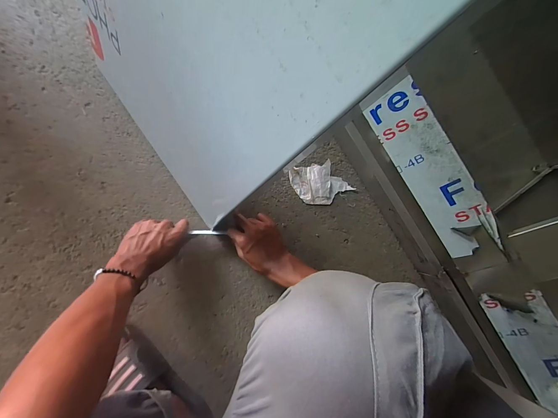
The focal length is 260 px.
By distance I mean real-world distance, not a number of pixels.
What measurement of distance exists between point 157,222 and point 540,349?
2.519 feet

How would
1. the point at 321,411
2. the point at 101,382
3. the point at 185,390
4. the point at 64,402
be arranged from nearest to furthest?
1. the point at 321,411
2. the point at 64,402
3. the point at 101,382
4. the point at 185,390

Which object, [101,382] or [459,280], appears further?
[459,280]

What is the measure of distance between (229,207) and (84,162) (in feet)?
0.981

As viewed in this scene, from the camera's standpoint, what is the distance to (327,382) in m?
0.160

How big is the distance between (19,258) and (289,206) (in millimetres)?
534

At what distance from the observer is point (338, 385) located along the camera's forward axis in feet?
0.520

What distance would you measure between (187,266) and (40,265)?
0.269 metres

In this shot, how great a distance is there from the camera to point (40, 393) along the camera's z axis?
0.206 meters

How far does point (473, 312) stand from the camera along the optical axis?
0.558 m

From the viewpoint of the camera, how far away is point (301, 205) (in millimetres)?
591

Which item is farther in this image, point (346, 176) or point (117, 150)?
point (346, 176)

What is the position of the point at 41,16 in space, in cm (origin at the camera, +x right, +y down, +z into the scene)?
(-47.8, -38.9, 52.2)

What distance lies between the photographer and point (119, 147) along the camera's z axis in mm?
532

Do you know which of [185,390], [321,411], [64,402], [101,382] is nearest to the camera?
[321,411]

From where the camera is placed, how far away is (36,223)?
0.499m

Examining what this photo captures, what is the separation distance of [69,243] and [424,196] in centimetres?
69.9

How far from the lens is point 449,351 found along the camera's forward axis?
0.192 metres

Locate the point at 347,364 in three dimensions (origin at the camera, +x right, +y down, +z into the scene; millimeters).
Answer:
(43, 97, 161)

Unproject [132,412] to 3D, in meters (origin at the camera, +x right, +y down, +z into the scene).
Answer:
(-0.219, 0.305, 0.388)

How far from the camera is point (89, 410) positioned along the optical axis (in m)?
0.241

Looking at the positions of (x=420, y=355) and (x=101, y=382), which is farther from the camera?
(x=101, y=382)

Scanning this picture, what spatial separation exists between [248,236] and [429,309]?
31.4cm
